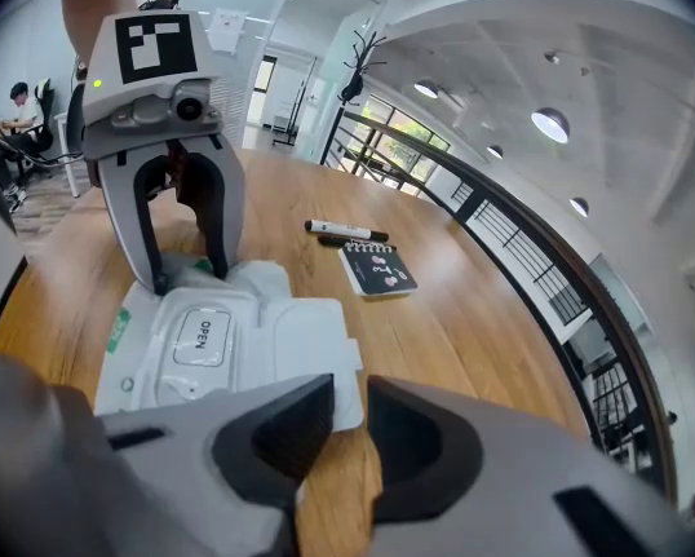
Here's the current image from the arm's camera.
Determine whether point [189, 374] is located at a distance greater than 5 cm from the camera. True or false?
True.

Does point [341, 362] sit beyond the 24 cm mark from the camera? True or false?
False.

distance camera point [468, 261]
Reply in plain English.
46.1 cm or so.

i need the depth for point [304, 330]
Reply in plain English.
Point [304, 330] sits about 12.8 cm away.

Give me the depth of point [330, 185]. Reply in plain English.
Roughly 43.4 cm.

